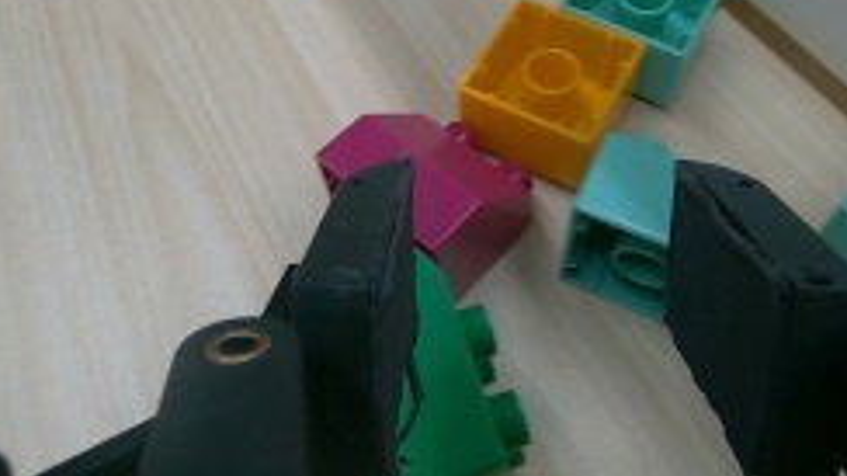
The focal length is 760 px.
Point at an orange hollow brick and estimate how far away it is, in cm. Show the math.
Pixel: (553, 74)
Endpoints: (511, 157), (581, 17)
Span in the image = sqrt((581 - 511)**2 + (157 - 17)**2) = 157 px
Actual span ~ 3.6 cm
Distance from the camera = focal length * actual span / span in the image = 760 * 3.6 / 157 = 17.4 cm
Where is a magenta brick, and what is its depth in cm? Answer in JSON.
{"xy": [470, 189], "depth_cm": 14.2}
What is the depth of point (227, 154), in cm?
18.2
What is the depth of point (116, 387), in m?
0.152
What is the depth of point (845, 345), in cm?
7.1
